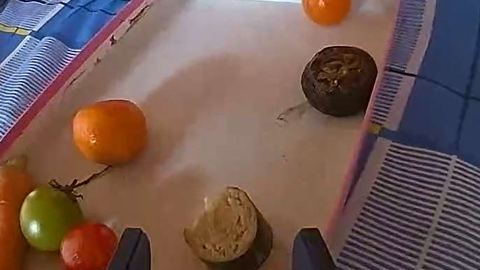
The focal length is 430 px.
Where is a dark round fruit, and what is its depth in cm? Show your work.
Position in the image: (340, 76)
Endpoints: (303, 69), (372, 90)
Apparent size = √((372 − 303)² + (90 − 69)²) = 72 px
Actual size ≈ 3.8 cm
Depth = focal length × actual size ÷ apparent size = 430 × 3.8 ÷ 72 = 22.7 cm
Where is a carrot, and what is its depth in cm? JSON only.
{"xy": [3, 243], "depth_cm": 18.8}
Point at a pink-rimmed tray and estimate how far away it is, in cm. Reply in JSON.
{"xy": [212, 51], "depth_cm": 28.8}
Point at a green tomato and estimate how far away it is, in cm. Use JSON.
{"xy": [49, 211], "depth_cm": 18.8}
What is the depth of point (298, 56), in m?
0.26
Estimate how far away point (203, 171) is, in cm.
22.0
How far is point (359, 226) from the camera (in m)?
0.18
